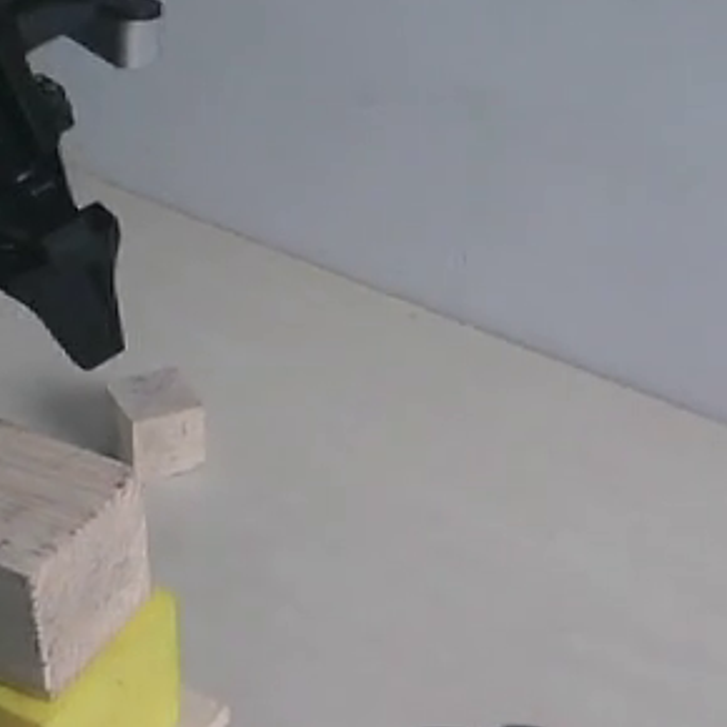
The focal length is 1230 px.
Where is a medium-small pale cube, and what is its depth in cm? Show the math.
Position in the image: (156, 407)
Opposite edges: (149, 374), (170, 477)
Apparent size = √((170 - 149)² + (477 - 374)²) = 105 px
True size ≈ 5.5 cm
Distance from the camera = focal length · true size / apparent size = 1230 · 5.5 / 105 = 64.4 cm
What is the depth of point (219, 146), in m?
0.840
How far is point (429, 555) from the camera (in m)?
0.619
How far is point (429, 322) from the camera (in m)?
0.800
